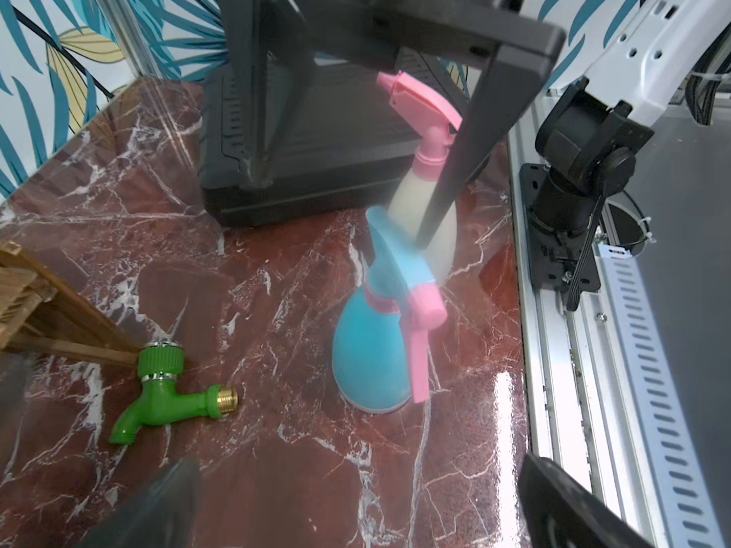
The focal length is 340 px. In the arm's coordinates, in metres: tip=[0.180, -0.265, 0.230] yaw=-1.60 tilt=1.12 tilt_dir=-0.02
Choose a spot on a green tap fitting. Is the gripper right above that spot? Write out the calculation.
Green tap fitting: at (162, 405)
Going straight down, the gripper lands at: (364, 527)
Gap right in the image ≈ -0.179 m
Gap up in the image ≈ 0.083 m
Image right, in the arm's axes = (cos(yaw), sin(yaw)) = (cos(-1.60), sin(-1.60)) = (-0.029, -1.000)
Image up, in the arm's axes = (-sin(yaw), cos(yaw)) = (1.000, -0.029)
Move = gap right × image right + gap up × image up = -0.179 × (-0.029, -1.000) + 0.083 × (1.000, -0.029) = (0.088, 0.177) m
New position = tip + move = (0.180, -0.265) + (0.088, 0.177) = (0.268, -0.088) m
Length of the move = √(0.088² + 0.177²) = 0.198 m
Lined up (within 0.02 m)? 0.198 ≥ 0.02, so no
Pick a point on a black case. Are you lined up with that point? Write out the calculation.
Black case: at (343, 164)
Going straight down, the gripper lands at: (364, 527)
Gap right in the image ≈ -0.021 m
Gap up in the image ≈ 0.332 m
Image right, in the arm's axes = (cos(yaw), sin(yaw)) = (cos(-1.60), sin(-1.60)) = (-0.029, -1.000)
Image up, in the arm's axes = (-sin(yaw), cos(yaw)) = (1.000, -0.029)
Move = gap right × image right + gap up × image up = -0.021 × (-0.029, -1.000) + 0.332 × (1.000, -0.029) = (0.333, 0.011) m
New position = tip + move = (0.180, -0.265) + (0.333, 0.011) = (0.513, -0.254) m
Length of the move = √(0.333² + 0.011²) = 0.333 m
Lined up (within 0.02 m)? 0.333 ≥ 0.02, so no
